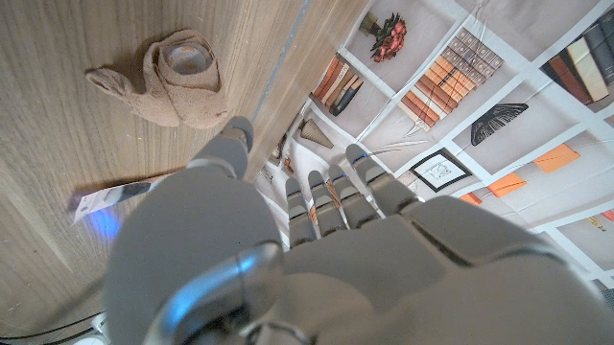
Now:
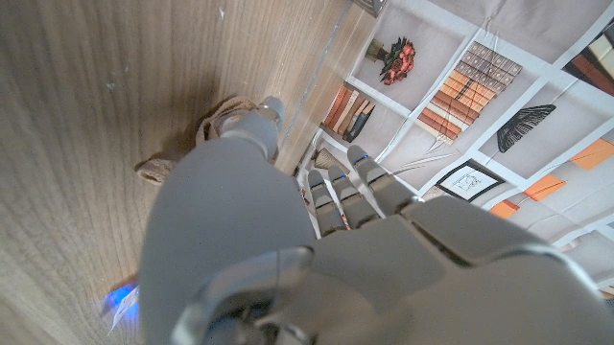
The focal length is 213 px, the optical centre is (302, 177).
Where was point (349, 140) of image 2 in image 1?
[335, 113]
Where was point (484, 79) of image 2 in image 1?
[467, 68]
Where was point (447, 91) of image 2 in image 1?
[431, 76]
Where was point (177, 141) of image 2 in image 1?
[127, 58]
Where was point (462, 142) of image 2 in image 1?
[439, 130]
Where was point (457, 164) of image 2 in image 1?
[431, 151]
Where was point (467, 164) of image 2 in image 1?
[440, 152]
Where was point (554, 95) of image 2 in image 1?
[528, 94]
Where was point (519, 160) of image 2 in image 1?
[488, 155]
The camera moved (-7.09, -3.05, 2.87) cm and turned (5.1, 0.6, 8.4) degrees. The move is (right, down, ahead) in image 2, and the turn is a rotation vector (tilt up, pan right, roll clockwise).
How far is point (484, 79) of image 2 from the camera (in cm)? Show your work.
In image 1: (467, 68)
Lens distortion: small, but non-square pixels can throw off triangulation
Depth by eye ~ 45.9 cm
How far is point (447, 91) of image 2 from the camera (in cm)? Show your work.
In image 1: (431, 76)
Lens distortion: small, but non-square pixels can throw off triangulation
Depth by eye ~ 49.9 cm
